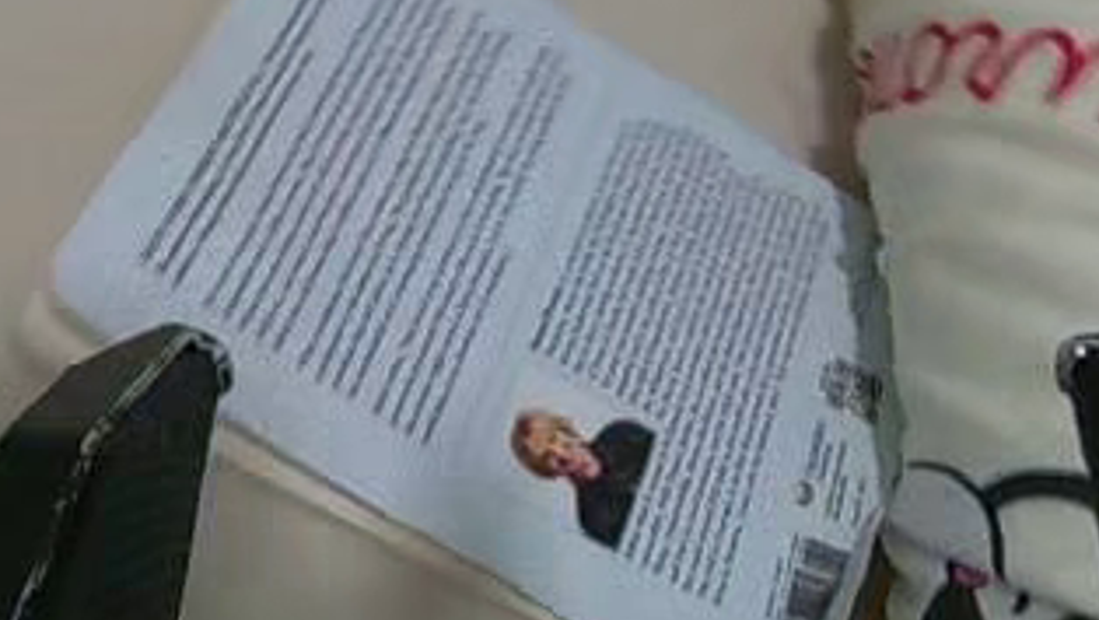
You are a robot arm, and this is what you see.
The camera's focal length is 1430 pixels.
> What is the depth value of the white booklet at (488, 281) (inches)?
Approximately 11.6 inches
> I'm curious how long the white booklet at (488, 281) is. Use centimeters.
Approximately 17.4 centimeters
